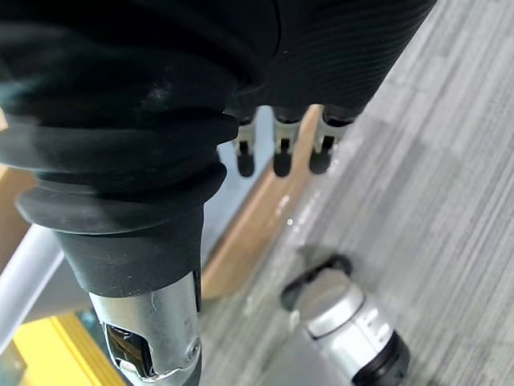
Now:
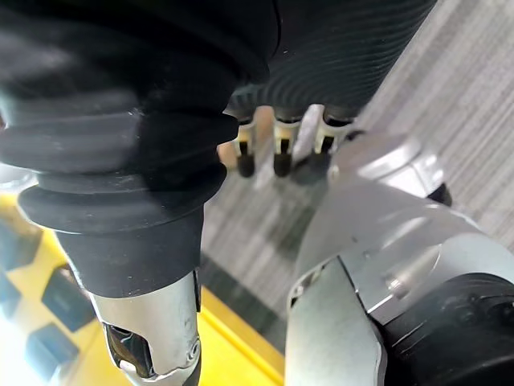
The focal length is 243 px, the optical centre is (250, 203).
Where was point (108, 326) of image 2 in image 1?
on the gripper
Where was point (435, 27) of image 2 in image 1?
[392, 169]
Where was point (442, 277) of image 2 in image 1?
out of view
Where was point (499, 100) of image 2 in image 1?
[470, 226]
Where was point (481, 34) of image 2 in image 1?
[435, 171]
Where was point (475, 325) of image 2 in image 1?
out of view
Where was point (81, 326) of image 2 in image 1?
out of view
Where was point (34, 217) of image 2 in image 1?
on the gripper
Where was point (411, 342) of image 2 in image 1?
out of view
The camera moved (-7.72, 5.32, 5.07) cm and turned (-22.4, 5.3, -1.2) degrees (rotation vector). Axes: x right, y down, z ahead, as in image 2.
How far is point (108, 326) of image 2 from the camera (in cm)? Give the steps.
Match in image 1: it moves with the camera, so can't triangulate
Depth ≈ 7.5 cm
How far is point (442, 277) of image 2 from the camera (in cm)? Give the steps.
Match in image 1: out of view, so can't triangulate
Depth ≈ 10.5 cm
